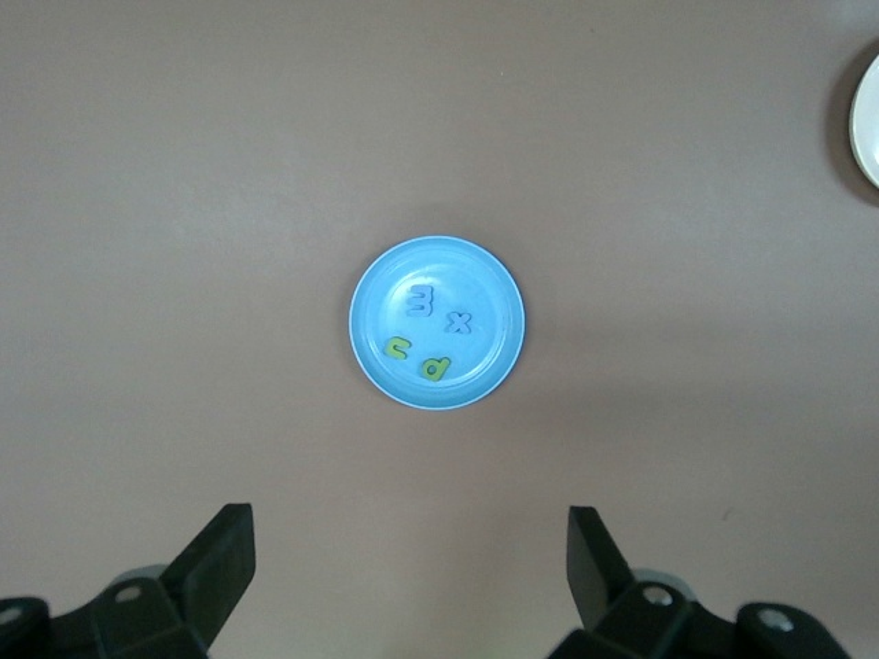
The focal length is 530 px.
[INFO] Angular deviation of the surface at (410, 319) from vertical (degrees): 90
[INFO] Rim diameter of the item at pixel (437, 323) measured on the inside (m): 0.19
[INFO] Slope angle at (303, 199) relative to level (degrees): 0
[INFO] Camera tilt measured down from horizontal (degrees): 83
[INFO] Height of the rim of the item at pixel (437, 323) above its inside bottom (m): 0.02
